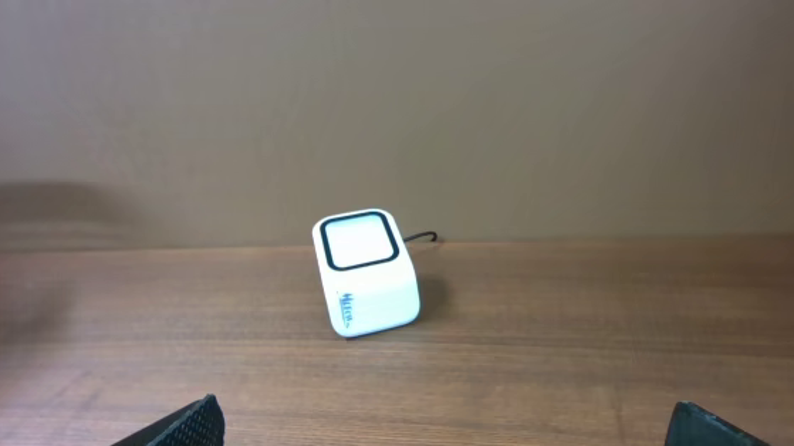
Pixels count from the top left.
Q1. How far forward along the gripper's pointing direction does the white cube scanner seen at 368,276 sit relative to the gripper's fingertips? Tell me briefly.
A1. The white cube scanner seen at 368,276: 31.8 cm.

Q2. Exercise: find the lateral displacement from the fingertips to the white cube scanner seen at 368,276. Tell me briefly.
A2. Best guess: 7.4 cm to the left.

